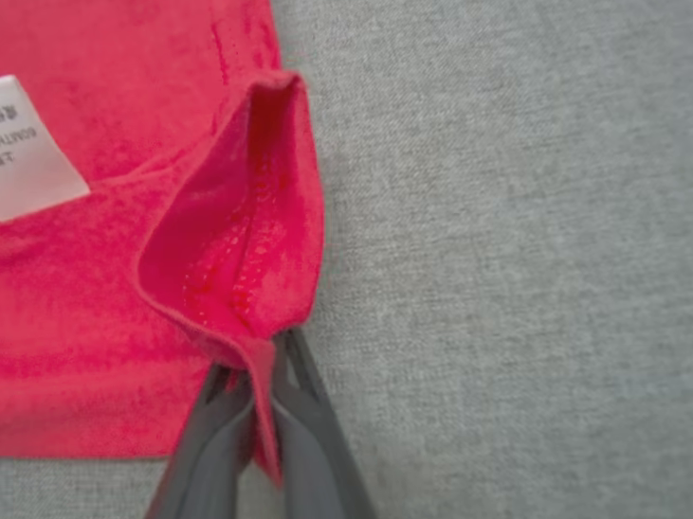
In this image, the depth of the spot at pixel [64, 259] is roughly 11 centimetres.
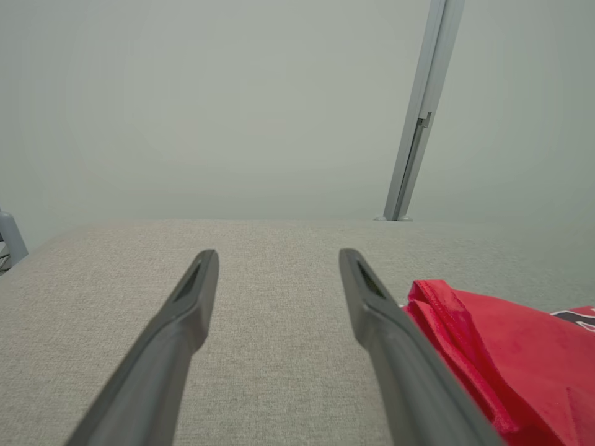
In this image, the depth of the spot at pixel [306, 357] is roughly 24 centimetres.
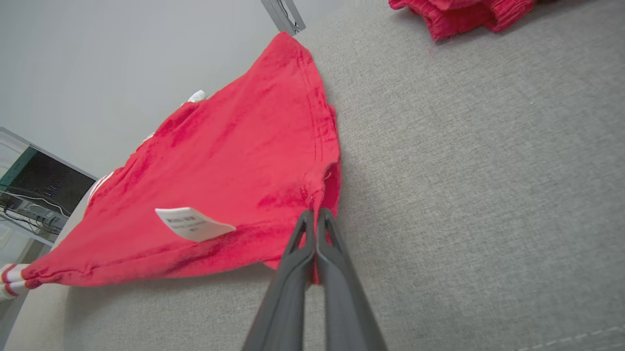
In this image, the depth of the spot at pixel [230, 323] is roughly 17 centimetres.
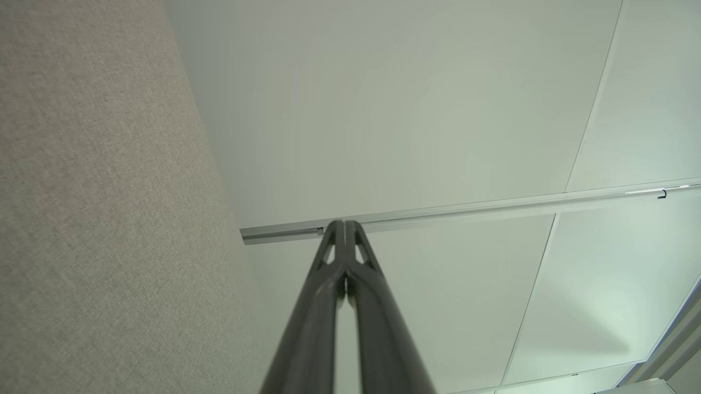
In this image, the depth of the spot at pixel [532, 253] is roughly 95 centimetres.
